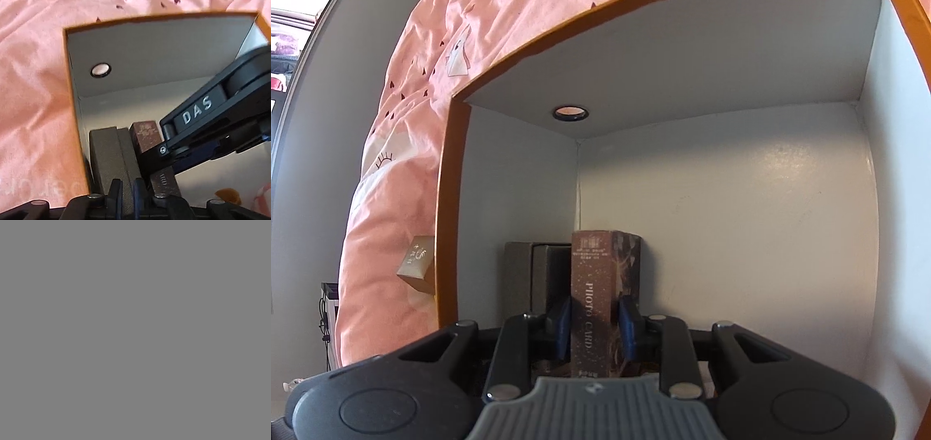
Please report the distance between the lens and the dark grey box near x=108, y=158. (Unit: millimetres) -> about 190 millimeters
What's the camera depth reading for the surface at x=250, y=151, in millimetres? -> about 290 millimeters
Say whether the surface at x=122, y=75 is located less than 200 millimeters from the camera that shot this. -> nope
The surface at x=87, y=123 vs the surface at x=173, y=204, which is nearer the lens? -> the surface at x=173, y=204
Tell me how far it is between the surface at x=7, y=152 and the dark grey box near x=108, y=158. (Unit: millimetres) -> about 128 millimeters
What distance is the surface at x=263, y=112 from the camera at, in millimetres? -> about 129 millimeters
